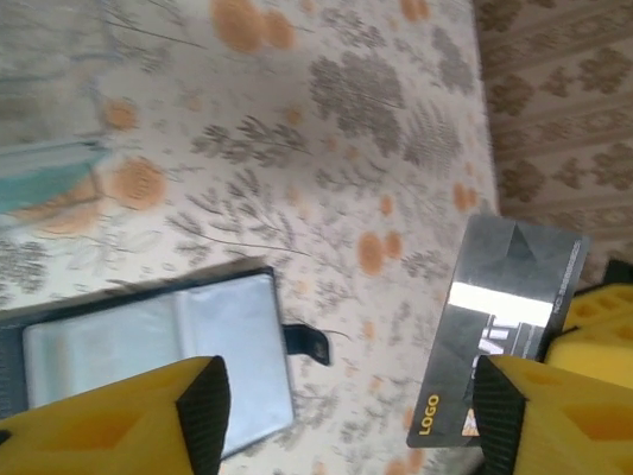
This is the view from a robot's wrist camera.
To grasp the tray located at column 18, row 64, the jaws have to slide left.
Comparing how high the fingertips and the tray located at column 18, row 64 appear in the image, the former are lower.
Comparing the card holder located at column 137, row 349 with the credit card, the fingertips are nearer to the credit card.
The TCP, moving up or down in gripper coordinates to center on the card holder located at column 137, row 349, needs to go 9.3 cm down.
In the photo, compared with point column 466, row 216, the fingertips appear lower.
